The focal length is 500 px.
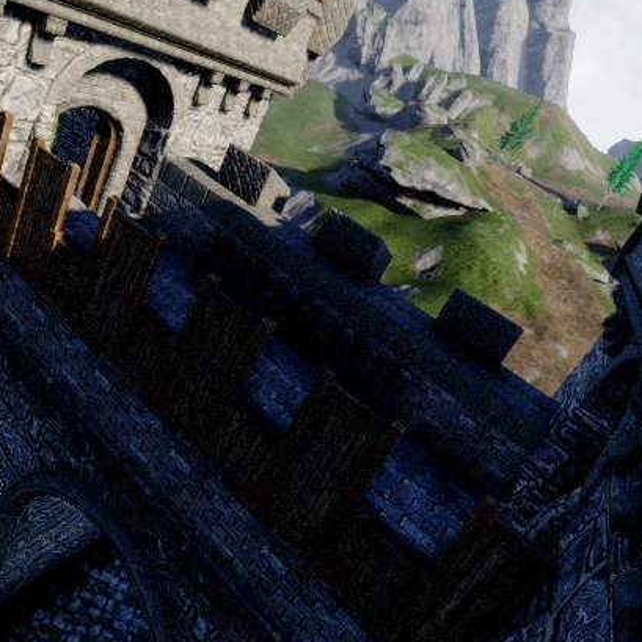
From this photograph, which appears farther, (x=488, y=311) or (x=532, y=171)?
(x=532, y=171)

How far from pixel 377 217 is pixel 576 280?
1970 centimetres

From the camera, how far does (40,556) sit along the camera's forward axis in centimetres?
1372

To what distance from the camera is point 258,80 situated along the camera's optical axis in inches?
463

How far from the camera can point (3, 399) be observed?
1058 cm

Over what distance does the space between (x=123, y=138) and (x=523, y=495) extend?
35.3 ft

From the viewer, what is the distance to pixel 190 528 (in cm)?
775

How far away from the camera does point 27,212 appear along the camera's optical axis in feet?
25.9

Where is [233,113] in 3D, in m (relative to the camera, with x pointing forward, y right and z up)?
(12.42, -2.30, 5.45)

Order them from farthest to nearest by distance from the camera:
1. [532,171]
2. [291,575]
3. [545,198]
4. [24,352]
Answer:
[532,171] → [545,198] → [24,352] → [291,575]

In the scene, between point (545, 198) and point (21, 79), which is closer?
point (21, 79)

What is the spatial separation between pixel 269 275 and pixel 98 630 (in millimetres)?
10990

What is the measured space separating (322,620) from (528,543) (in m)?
3.09

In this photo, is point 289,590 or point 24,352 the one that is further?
point 24,352

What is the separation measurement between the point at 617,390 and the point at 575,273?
46738mm

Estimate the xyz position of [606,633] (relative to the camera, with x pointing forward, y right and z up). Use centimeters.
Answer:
(364, 184, -197)

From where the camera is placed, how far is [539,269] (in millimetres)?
48551

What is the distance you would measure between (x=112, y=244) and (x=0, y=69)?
362cm

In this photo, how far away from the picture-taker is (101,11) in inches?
299

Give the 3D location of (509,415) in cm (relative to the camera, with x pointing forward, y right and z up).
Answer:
(885, 314, -150)

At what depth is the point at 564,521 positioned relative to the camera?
18.5 feet

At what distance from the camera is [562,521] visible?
18.5ft

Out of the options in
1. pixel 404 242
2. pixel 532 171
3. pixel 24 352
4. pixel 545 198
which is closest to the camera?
pixel 24 352
